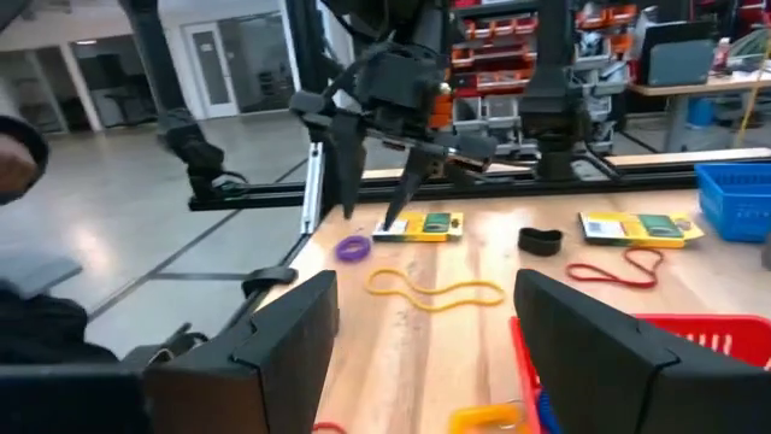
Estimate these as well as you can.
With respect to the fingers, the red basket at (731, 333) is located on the right.
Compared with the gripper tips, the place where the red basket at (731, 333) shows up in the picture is lower.
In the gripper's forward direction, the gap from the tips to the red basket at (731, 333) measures 4in.
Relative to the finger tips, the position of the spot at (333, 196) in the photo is higher.
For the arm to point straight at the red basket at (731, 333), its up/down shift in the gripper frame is 4in down.
